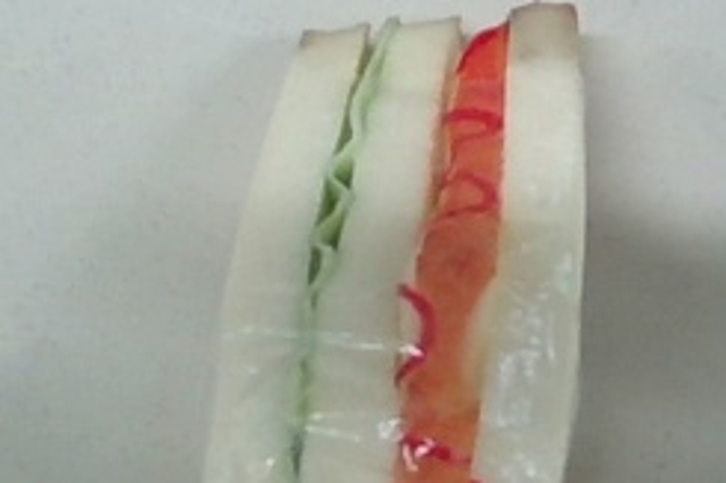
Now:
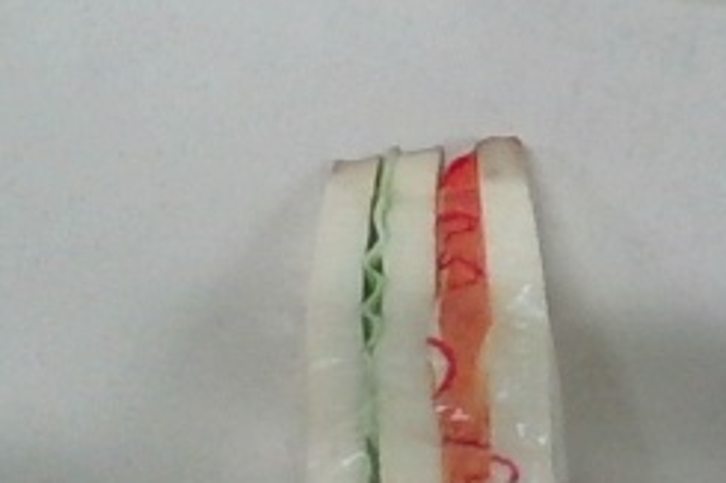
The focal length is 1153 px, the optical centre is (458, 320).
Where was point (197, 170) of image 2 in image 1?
[112, 17]
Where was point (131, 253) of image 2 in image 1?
[32, 133]
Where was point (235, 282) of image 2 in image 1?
[170, 169]
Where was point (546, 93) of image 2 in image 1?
out of view
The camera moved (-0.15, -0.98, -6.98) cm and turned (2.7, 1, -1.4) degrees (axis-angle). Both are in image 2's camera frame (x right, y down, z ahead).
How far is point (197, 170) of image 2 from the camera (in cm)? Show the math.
Same point in image 1: (112, 17)
Lens distortion: small
Without the rotation = (112, 17) rotated by (-2.7, -1, 1.4) degrees = (101, 64)
Parallax in y = 64 - 170 = -106 px
Pixels from centre = 64 - 320 = -256 px
Depth = (focal length * move down - pixels from centre * move ahead) / parallax = (1153 * (-0.98) - (-256) * (-6.98)) / (-106) = (-1129.94 - 1786.88) / (-106) = -2916.82 / (-106) = 27.5 cm
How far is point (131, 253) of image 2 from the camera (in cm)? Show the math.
Same point in image 1: (32, 133)
Lens distortion: small
Without the rotation = (32, 133) rotated by (-2.7, -1, 1.4) degrees = (16, 177)
Parallax in x = 16 - 131 = -115 px
Pixels from centre = 16 - 458 = -442 px
Depth = (focal length * move right - pixels from centre * move ahead) / parallax = (1153 * (-0.15) - (-442) * (-6.98)) / (-115) = (-172.95 - 3085.16) / (-115) = -3258.11 / (-115) = 28.3 cm
